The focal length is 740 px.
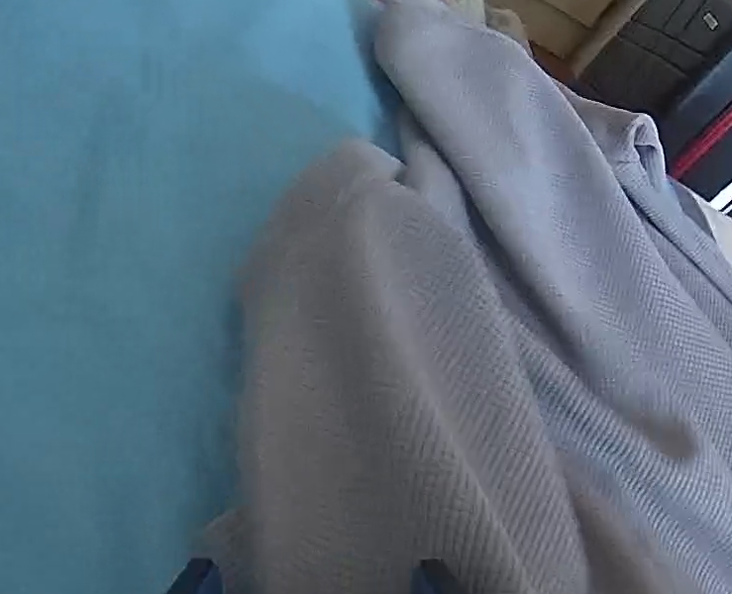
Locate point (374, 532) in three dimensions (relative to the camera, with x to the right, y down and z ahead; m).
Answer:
(0.002, 0.050, 0.153)

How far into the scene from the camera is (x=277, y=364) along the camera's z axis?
0.642ft

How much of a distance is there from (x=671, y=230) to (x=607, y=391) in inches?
7.36

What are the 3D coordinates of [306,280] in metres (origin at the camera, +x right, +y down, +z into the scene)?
(-0.017, -0.005, 0.215)

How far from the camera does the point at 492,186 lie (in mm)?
325

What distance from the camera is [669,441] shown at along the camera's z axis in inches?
10.68

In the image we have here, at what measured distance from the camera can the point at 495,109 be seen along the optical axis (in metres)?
0.38

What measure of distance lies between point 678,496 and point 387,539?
15.2 cm

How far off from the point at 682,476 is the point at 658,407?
0.03 meters

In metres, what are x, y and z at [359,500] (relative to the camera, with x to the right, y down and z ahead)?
(-0.001, 0.045, 0.159)

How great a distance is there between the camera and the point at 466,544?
0.469 feet

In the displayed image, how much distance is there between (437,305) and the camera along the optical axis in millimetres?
205

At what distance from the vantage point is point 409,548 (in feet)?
0.48

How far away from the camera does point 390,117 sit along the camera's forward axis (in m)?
0.37

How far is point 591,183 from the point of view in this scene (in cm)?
35.9
